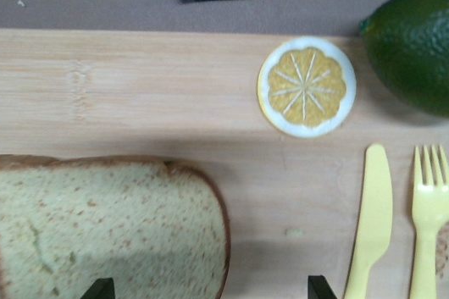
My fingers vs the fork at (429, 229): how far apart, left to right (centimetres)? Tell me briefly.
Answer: Should be 13.6 centimeters to the right.
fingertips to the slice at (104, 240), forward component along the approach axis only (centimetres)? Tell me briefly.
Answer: About 3.3 centimeters, forward only.
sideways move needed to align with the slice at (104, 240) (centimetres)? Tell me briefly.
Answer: For the slice at (104, 240): 6.6 centimeters to the left.
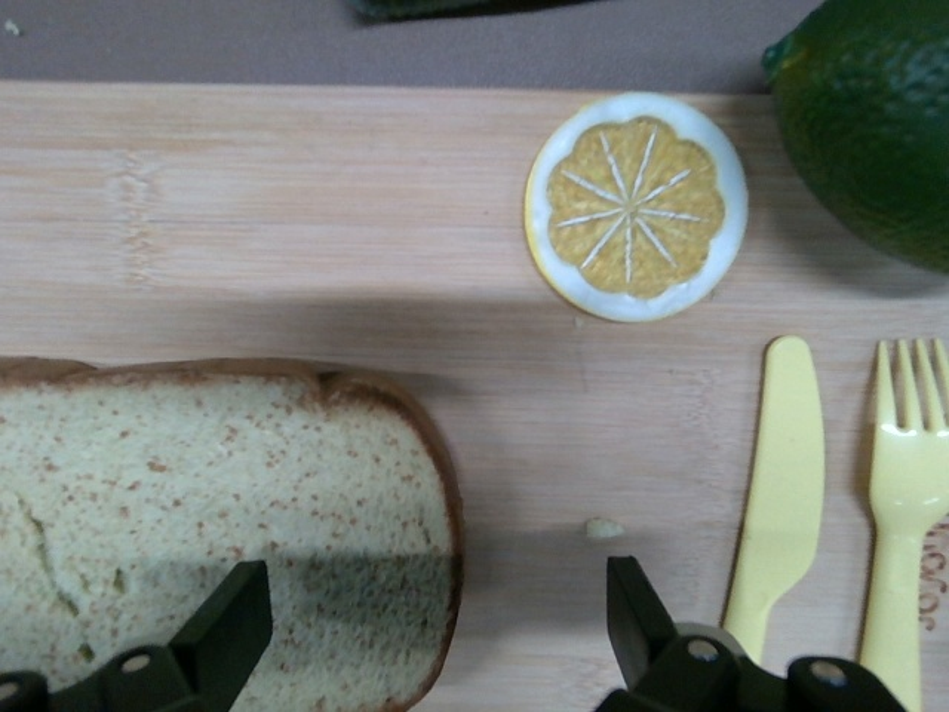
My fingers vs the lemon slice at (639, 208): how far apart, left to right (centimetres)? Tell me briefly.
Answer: Should be 5.3 centimeters to the right.
